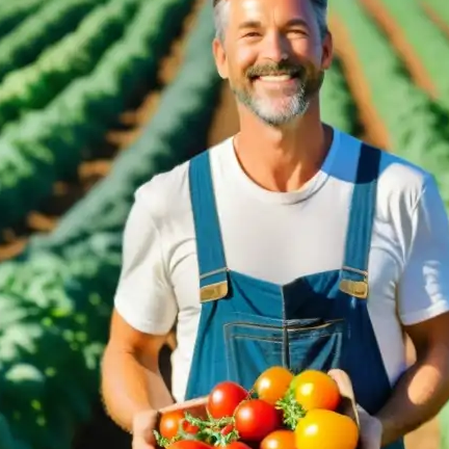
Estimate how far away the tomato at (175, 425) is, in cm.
236.1
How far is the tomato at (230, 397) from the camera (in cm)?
232.8
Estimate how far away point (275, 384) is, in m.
2.361
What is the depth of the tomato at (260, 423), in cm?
228.1
